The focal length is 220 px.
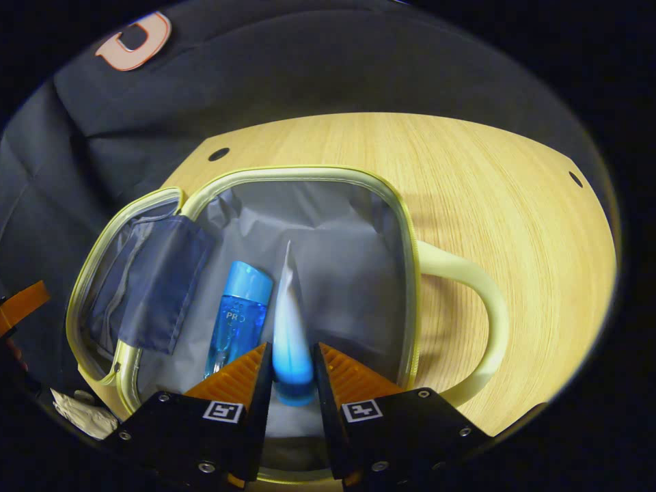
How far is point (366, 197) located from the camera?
0.189m

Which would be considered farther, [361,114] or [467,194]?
[361,114]

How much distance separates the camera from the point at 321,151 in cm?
32.0

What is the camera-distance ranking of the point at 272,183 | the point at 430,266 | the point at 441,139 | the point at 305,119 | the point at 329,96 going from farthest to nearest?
the point at 305,119 > the point at 329,96 > the point at 441,139 > the point at 272,183 > the point at 430,266

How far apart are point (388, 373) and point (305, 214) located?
0.635 feet

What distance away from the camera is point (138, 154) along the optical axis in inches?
17.35

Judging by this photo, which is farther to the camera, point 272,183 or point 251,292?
point 272,183

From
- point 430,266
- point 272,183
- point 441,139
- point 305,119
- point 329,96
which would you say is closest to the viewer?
point 430,266

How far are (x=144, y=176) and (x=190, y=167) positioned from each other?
36.1 cm

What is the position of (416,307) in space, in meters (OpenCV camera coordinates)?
(0.050, 0.037, 0.109)

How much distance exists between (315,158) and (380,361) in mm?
310

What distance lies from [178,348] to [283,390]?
0.133m

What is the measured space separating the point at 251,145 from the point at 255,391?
0.449 m

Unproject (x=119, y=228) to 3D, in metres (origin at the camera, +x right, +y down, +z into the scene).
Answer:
(-0.351, -0.039, 0.244)

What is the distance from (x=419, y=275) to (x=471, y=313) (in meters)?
0.106

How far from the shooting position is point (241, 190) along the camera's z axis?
222 mm

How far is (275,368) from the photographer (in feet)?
0.361

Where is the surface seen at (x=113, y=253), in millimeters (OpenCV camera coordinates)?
(-353, 12, 232)

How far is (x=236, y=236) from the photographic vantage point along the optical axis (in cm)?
23.9

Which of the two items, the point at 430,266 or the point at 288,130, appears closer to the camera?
the point at 430,266

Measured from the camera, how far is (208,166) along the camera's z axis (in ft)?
1.229

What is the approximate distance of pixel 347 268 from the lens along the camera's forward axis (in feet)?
0.664

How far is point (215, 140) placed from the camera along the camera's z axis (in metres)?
0.444
